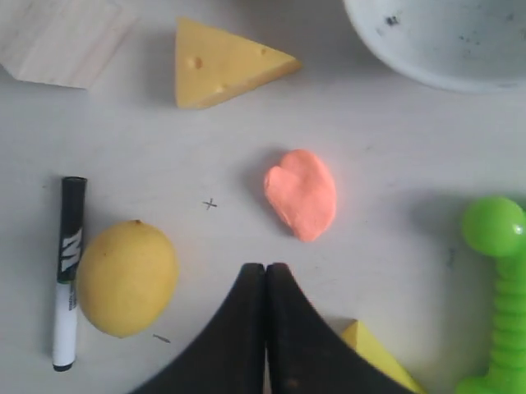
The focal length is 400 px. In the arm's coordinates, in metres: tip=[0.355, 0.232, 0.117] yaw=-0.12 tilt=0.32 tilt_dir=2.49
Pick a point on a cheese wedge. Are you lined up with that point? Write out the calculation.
Cheese wedge: at (219, 65)
Where the gripper would land: (318, 200)
Gap right in the image: about -0.058 m
Gap up in the image: about 0.076 m
Image right, in the arm's axes = (cos(yaw), sin(yaw)) = (cos(-0.12), sin(-0.12)) = (0.993, -0.120)
Image up, in the arm's axes = (-sin(yaw), cos(yaw)) = (0.120, 0.993)
Move = gap right * image right + gap up * image up = -0.058 * (0.993, -0.120) + 0.076 * (0.120, 0.993) = (-0.048, 0.082) m
Goal = tip + move = (0.355, 0.232) + (-0.048, 0.082) = (0.307, 0.314) m
Distance to move = sqrt((-0.048)^2 + 0.082^2) = 0.095 m
Lined up (within 0.02 m)? 0.095 >= 0.02, so no
